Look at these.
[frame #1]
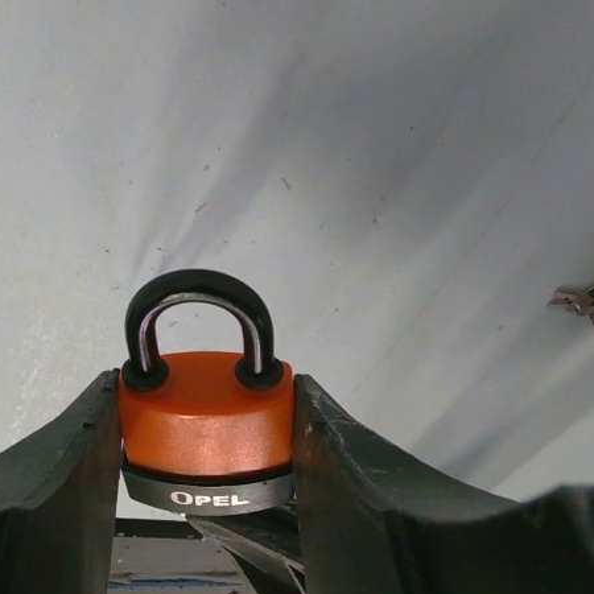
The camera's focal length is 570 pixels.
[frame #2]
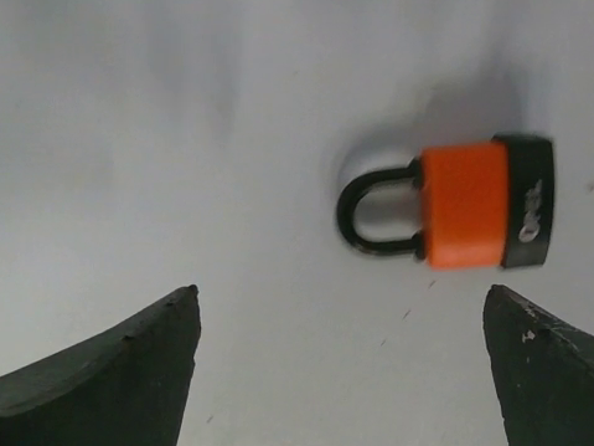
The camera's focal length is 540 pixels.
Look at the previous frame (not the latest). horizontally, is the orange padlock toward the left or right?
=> Left
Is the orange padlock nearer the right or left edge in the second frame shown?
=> Right
